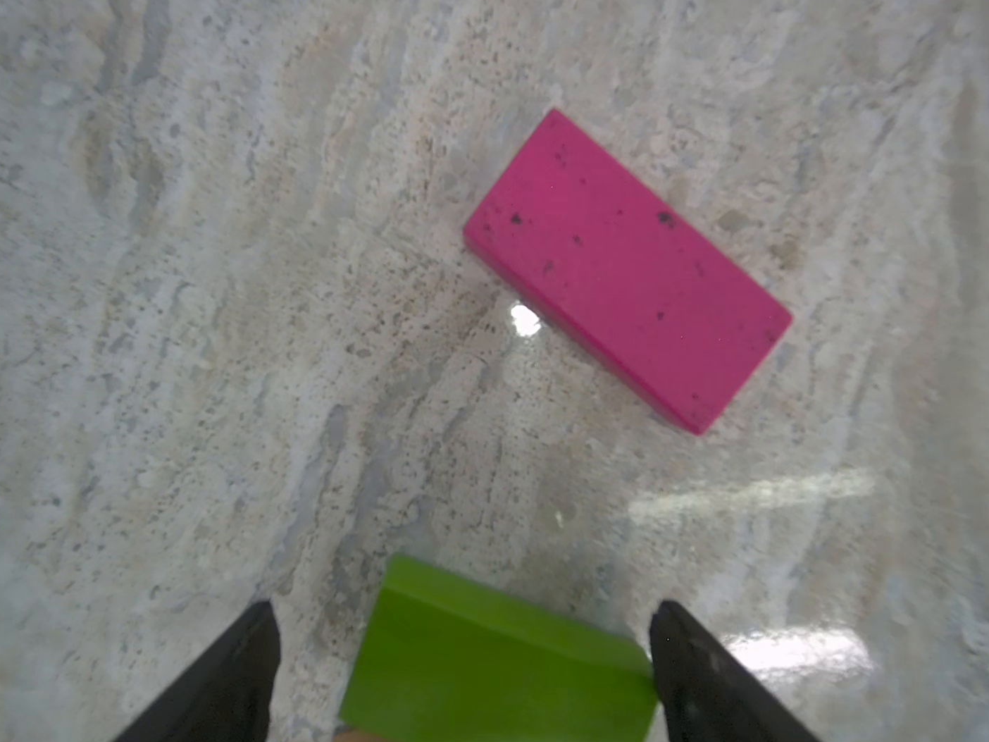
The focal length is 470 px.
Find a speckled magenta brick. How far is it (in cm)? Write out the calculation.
Pixel: (628, 271)
Edges: (572, 337), (677, 214)
Size in the image = sqrt((677 - 572)^2 + (337 - 214)^2) = 162 px
Actual size ≈ 3.0 cm
Depth = focal length * actual size / size in the image = 470 * 3.0 / 162 = 8.7 cm
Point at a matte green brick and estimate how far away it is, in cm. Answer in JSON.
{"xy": [498, 666], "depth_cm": 9.0}
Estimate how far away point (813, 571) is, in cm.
10.6
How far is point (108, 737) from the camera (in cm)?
11.3
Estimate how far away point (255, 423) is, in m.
0.109
